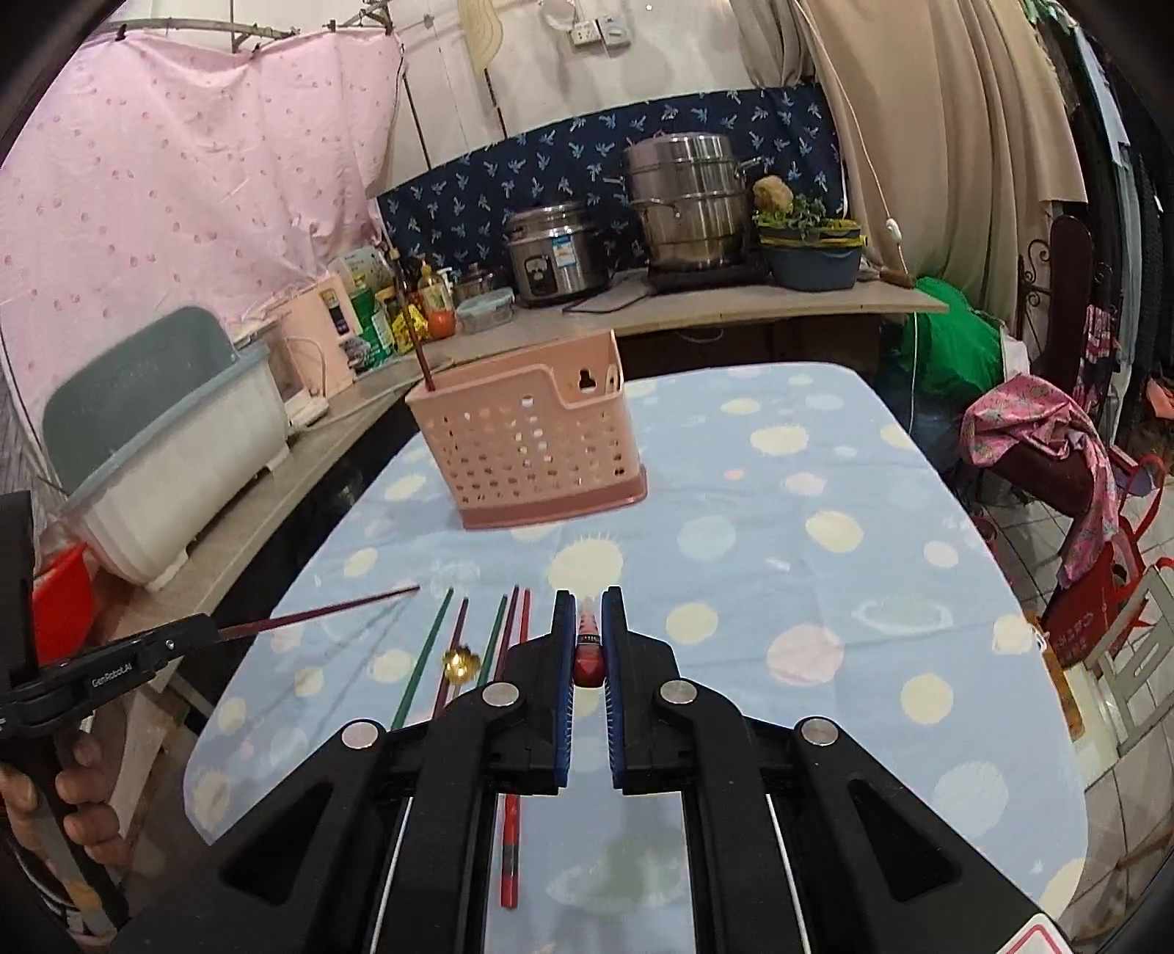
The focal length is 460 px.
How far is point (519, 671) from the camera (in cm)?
8.4
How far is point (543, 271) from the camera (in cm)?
102.0
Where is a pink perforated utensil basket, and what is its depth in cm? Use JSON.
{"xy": [527, 432], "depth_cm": 37.6}
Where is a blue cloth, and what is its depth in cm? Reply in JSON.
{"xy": [808, 571], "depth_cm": 29.4}
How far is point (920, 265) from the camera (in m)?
0.963
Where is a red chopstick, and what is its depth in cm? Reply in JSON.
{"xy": [511, 833], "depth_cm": 19.5}
